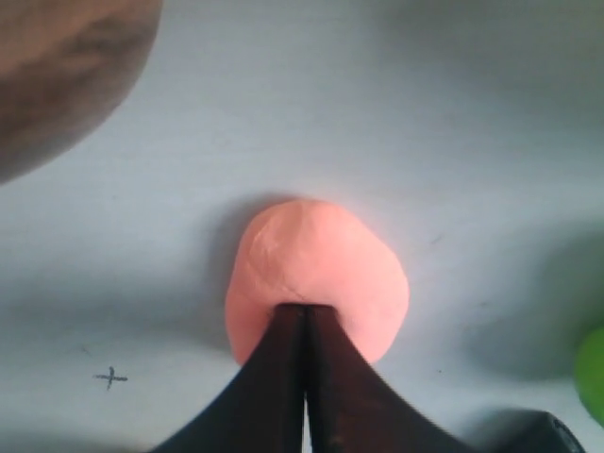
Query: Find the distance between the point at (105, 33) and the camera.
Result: It's about 0.065 meters away.
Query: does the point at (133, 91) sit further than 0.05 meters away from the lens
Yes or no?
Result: Yes
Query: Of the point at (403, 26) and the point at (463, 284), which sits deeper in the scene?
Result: The more distant is the point at (463, 284).
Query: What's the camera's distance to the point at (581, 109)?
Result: Its depth is about 0.113 meters.
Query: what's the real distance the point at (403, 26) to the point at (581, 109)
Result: They're about 0.048 meters apart.
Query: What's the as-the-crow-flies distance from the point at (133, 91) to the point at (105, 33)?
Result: Around 0.052 meters, point to point.
